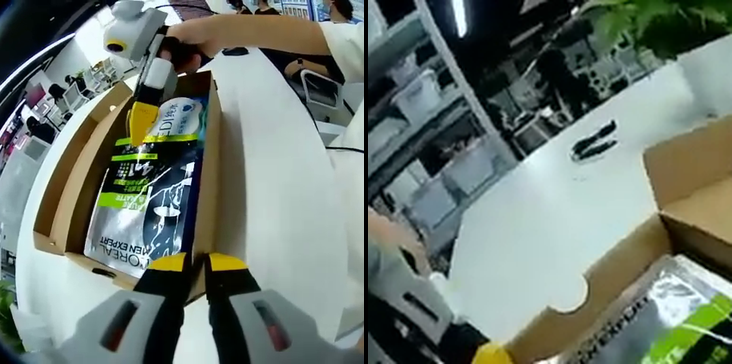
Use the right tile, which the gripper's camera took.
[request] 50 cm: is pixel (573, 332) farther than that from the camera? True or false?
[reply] false
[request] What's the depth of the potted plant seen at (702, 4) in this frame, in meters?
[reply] about 0.538 m
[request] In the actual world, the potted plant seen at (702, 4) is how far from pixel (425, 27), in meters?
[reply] about 1.972 m
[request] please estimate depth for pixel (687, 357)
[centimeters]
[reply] about 15.5 cm
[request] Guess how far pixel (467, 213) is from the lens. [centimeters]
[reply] about 158.1 cm
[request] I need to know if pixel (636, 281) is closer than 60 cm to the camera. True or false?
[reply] true
